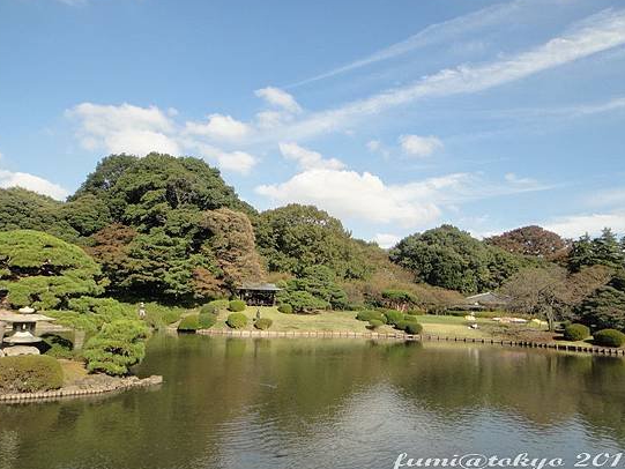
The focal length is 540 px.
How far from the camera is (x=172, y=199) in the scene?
47773 mm

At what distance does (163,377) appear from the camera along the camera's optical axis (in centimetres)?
2118

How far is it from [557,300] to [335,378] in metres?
26.3

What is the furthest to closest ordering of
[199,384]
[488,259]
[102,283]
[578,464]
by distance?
[488,259]
[102,283]
[199,384]
[578,464]

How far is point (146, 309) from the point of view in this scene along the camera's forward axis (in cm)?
4124

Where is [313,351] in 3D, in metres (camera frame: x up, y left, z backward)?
(-6.75, -0.07, -30.90)

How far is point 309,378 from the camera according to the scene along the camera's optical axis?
22.4m

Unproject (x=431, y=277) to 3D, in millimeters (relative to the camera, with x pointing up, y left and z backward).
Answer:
(-5184, -14237, -64167)

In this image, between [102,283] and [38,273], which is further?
[102,283]

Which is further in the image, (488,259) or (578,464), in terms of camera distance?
(488,259)

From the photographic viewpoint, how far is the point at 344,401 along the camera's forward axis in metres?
18.6

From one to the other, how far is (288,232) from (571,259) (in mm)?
29935

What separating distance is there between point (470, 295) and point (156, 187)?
37.5 m

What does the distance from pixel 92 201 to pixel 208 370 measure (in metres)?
31.9

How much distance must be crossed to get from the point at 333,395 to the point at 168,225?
27922mm

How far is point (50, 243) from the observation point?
21.2 meters

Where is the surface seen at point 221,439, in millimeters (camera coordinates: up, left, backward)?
(-5235, 2329, -13722)

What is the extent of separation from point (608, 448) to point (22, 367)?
56.6 ft

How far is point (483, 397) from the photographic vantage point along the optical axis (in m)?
20.2

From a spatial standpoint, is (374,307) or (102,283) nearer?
(102,283)

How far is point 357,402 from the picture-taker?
60.9 feet

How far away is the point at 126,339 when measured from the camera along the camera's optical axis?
19.1m

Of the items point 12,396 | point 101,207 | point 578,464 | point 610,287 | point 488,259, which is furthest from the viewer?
point 488,259
